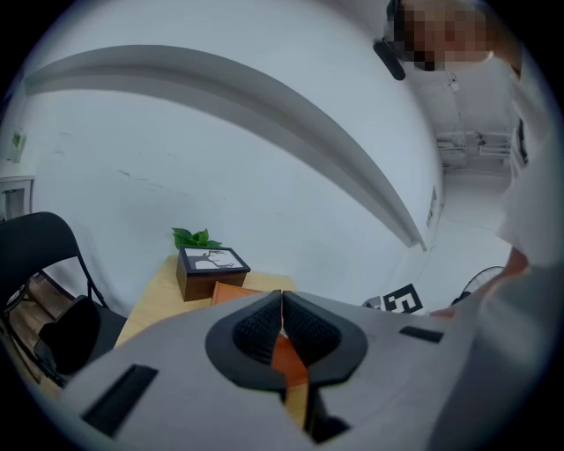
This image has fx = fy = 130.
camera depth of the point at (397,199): 81.1 centimeters.
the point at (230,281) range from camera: 40.4 centimeters.
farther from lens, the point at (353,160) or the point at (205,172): The point at (353,160).
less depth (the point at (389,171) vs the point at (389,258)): The point at (389,171).
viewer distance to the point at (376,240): 103.9 centimeters.
